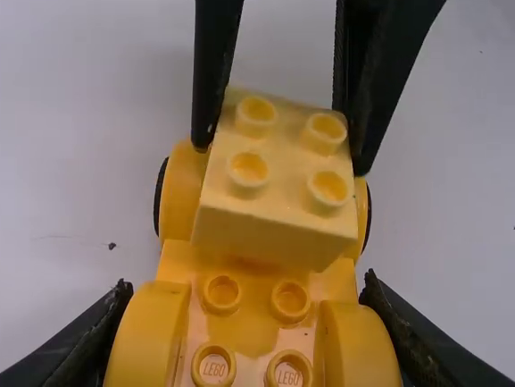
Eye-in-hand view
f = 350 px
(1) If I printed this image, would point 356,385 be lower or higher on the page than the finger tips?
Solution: lower
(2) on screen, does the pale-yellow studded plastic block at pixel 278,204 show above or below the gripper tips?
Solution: above
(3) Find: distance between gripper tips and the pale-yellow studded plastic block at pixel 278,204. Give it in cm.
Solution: about 3.5 centimetres
